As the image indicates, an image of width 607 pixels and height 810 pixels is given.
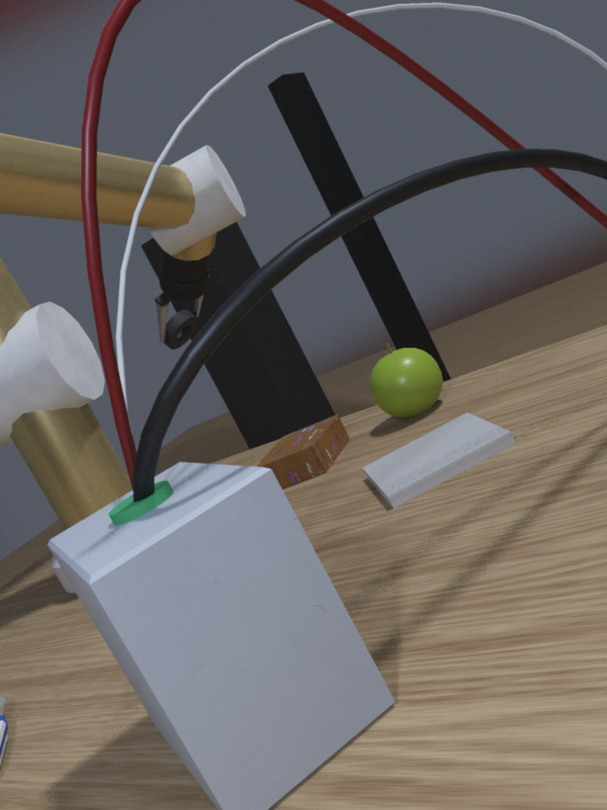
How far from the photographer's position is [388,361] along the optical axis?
710 millimetres

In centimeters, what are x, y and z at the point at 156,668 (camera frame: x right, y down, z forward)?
(-5.2, 9.2, 27.5)

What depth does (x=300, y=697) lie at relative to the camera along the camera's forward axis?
0.30 meters

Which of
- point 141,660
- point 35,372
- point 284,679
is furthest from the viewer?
point 35,372

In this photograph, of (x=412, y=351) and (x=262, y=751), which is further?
(x=412, y=351)

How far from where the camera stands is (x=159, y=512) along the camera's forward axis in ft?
1.02

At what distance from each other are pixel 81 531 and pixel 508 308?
4.72m

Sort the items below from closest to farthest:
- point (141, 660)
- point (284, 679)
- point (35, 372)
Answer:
point (141, 660)
point (284, 679)
point (35, 372)

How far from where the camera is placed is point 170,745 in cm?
36.6

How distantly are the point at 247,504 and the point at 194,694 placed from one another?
0.230 ft

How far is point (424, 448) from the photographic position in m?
0.59

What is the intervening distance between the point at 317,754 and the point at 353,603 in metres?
0.13

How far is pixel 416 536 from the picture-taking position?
1.521 ft

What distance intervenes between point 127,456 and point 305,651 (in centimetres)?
10.6

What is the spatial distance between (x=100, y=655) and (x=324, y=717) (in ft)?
0.93

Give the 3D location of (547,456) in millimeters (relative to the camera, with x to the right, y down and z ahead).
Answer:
(150, 32, 481)

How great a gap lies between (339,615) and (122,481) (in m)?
0.46

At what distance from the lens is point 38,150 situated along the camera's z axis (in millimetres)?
768

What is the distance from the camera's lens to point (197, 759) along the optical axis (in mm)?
279

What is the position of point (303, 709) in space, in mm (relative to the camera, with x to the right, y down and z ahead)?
(0, 115, 297)

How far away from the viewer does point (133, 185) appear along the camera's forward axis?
0.87 metres

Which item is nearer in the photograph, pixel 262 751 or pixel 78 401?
pixel 262 751
